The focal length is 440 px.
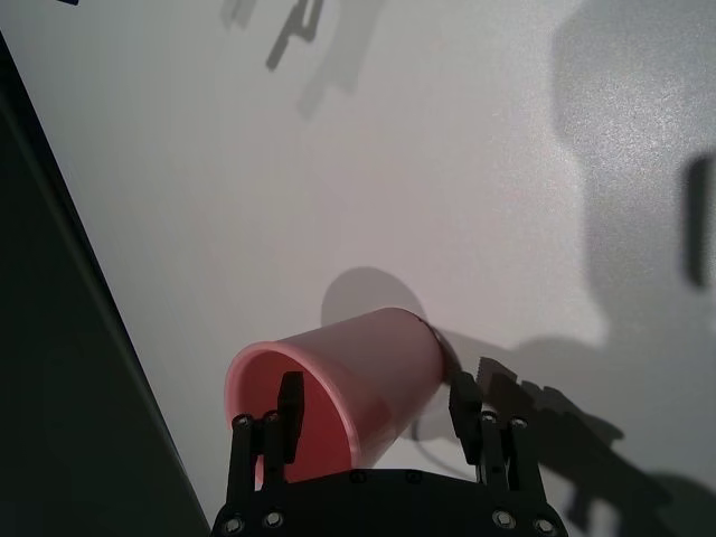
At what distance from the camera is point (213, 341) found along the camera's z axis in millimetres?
324

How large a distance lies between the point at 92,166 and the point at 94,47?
99 mm

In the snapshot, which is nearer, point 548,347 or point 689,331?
point 689,331

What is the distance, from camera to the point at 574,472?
18.0 centimetres

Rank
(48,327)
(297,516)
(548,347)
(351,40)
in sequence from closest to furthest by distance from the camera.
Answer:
(297,516)
(548,347)
(351,40)
(48,327)

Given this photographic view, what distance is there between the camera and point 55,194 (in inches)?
30.46

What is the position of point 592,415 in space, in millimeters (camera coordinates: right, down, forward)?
(94, 59, 172)

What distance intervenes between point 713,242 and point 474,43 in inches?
4.42

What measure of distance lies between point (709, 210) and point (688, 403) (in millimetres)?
67

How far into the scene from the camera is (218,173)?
28.7 cm

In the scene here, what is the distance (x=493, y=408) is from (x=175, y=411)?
11.36 inches

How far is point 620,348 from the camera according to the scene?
163 mm

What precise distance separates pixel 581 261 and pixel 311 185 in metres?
0.139

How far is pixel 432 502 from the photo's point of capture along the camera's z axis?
104 mm

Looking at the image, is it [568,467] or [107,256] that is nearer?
[568,467]

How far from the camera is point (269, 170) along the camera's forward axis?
259 mm

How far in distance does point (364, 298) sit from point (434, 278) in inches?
1.72

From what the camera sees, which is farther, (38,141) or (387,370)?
(38,141)

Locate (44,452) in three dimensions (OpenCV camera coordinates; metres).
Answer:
(-0.491, 0.292, 0.688)

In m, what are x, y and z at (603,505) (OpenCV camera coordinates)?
(0.101, 0.096, 0.175)

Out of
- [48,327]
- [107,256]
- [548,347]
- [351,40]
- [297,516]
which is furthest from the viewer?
[48,327]

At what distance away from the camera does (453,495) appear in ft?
0.349

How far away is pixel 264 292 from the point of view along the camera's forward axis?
0.279 m
